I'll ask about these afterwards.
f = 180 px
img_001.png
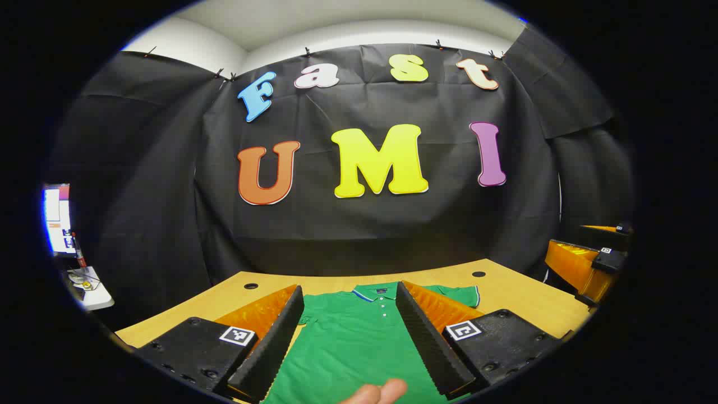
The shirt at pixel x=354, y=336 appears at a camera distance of 286 mm.
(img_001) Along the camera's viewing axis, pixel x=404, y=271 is 623 mm out.
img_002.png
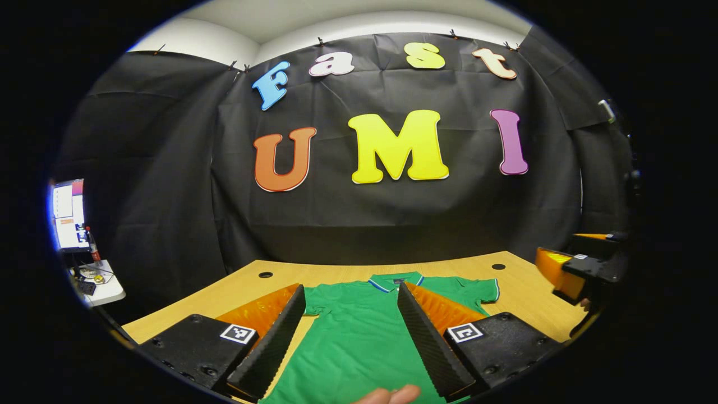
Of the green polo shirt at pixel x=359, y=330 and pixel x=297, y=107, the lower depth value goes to the green polo shirt at pixel x=359, y=330.
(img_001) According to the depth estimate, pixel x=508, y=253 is 558 mm from the camera.
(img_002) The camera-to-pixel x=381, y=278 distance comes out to 513 mm.
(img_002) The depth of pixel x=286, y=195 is 646 mm.
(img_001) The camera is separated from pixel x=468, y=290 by 393 mm.
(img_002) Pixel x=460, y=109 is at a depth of 508 mm.
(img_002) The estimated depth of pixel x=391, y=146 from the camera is 583 mm.
